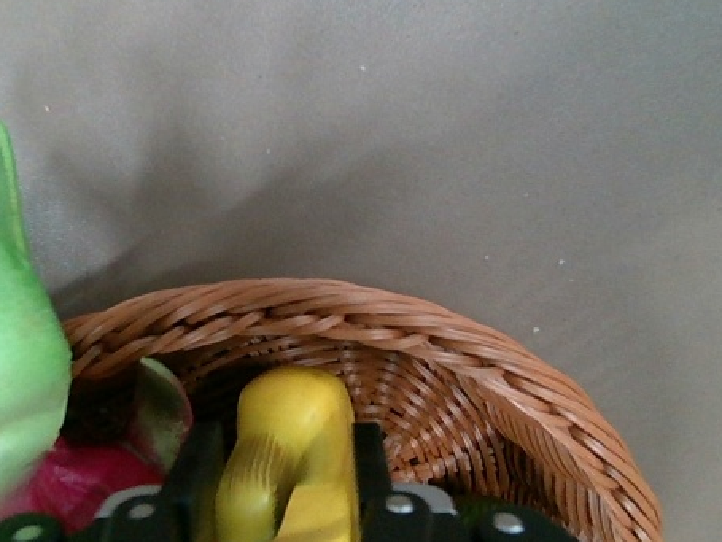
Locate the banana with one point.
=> column 282, row 461
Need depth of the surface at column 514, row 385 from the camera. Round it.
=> 18 cm.
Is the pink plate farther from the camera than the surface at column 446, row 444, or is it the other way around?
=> No pink plate in view.
